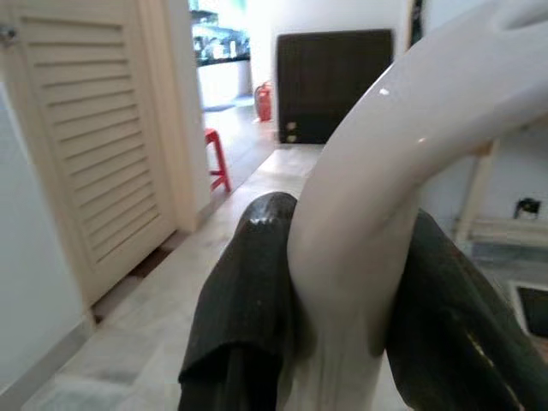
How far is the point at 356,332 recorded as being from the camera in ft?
0.21

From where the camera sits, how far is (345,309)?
0.200ft

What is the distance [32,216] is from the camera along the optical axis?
846mm

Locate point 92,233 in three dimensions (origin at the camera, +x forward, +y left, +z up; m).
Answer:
(1.107, 0.589, -0.105)

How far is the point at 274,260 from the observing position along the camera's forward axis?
63 millimetres

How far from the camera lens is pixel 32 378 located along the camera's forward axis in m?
0.87

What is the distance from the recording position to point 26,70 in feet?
2.78

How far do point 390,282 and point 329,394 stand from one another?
0.120 feet

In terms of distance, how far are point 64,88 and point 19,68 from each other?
0.391 ft

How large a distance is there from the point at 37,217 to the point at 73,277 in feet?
0.66

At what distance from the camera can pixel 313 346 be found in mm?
68

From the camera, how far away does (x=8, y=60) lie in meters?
0.81

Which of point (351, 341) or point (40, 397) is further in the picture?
point (40, 397)

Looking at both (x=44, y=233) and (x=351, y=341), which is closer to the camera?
(x=351, y=341)

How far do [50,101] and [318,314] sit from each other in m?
1.08

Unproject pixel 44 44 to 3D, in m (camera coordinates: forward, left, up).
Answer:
(0.881, 0.593, 0.402)

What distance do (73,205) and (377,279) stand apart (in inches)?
44.94

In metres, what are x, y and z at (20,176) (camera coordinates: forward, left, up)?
(0.818, 0.610, 0.058)

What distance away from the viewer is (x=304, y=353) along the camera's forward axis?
0.07 metres
